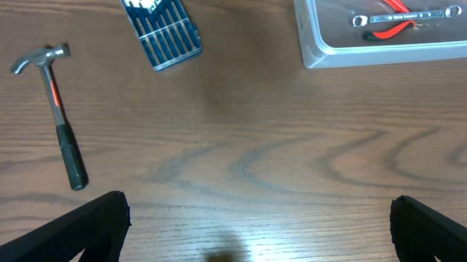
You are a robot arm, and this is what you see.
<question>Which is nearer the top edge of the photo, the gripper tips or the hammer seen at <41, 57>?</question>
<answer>the hammer seen at <41, 57></answer>
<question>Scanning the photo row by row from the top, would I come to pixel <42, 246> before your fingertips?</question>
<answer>no</answer>
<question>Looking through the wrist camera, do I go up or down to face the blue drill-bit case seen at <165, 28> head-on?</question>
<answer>up</answer>
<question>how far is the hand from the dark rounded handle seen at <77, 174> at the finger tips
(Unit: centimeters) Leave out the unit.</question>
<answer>31.5</answer>
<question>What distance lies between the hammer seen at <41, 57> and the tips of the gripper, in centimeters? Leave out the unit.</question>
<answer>38.0</answer>
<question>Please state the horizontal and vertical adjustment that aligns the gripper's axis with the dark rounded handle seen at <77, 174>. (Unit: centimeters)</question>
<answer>21.9 to the left; 13.4 down</answer>
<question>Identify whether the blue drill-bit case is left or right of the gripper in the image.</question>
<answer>left</answer>
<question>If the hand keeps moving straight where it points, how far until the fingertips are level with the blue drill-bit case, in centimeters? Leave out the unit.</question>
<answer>29.4</answer>
